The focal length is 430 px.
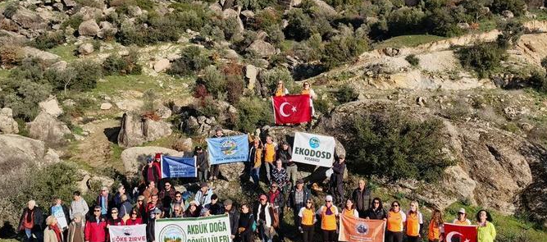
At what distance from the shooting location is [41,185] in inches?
582

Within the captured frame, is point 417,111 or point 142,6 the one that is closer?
point 417,111

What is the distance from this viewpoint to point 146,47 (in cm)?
4216

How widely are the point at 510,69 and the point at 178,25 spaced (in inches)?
1275

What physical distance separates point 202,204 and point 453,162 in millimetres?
9145

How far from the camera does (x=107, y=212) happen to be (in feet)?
39.3

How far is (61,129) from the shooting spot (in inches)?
976

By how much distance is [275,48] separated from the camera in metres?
43.9

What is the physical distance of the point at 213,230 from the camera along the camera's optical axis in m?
10.8

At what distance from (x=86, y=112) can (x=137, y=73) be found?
8598 millimetres

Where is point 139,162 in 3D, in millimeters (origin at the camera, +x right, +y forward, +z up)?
(-5808, 18647, -1798)

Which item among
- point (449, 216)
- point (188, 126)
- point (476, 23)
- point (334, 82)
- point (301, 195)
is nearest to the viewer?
point (301, 195)

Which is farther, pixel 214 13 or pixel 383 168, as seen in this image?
pixel 214 13

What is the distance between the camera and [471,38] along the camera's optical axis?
3978 centimetres

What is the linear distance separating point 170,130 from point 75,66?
46.4 feet

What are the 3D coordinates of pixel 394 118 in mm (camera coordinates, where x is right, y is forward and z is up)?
(4482, 15802, 97)

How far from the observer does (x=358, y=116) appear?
1645 centimetres

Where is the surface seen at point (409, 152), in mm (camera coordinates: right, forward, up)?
(4847, 15168, -1103)

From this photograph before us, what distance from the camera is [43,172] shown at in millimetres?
15292

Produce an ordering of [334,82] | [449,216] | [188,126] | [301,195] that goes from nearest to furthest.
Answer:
[301,195] < [449,216] < [188,126] < [334,82]

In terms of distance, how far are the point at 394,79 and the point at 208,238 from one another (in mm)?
23311

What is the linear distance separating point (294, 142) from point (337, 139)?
225 centimetres

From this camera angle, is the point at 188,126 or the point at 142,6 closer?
the point at 188,126
